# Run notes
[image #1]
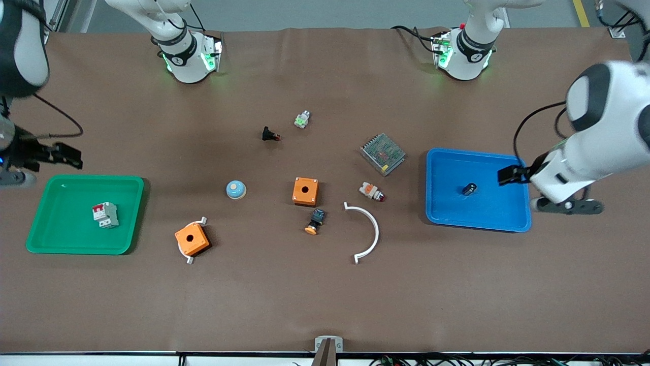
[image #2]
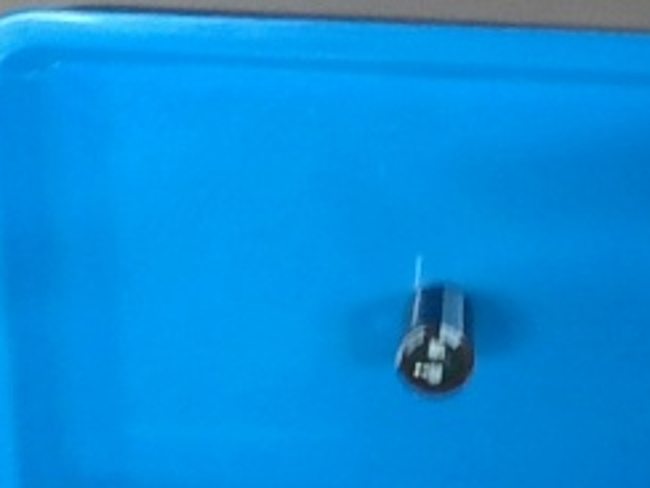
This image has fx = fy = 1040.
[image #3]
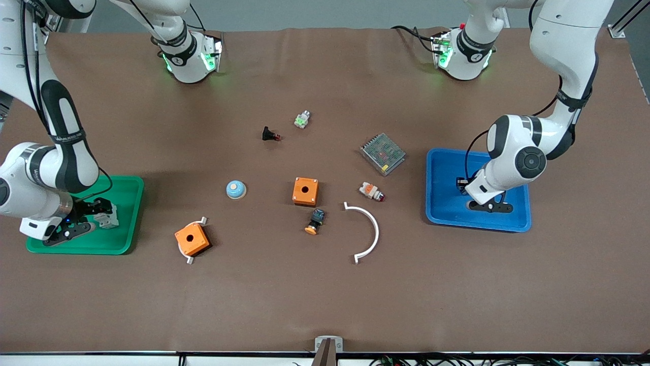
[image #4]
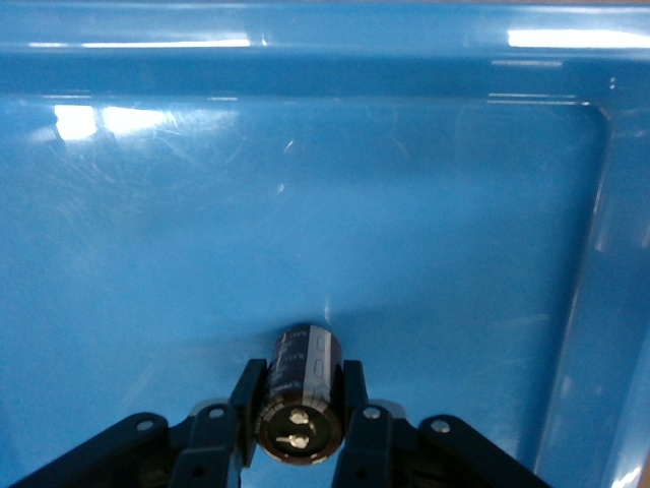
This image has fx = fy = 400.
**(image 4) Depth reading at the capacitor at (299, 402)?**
12.3 cm

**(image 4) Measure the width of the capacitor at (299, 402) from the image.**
2.6 cm

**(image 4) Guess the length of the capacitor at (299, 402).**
5.3 cm

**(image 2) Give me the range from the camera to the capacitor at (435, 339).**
39.5 cm

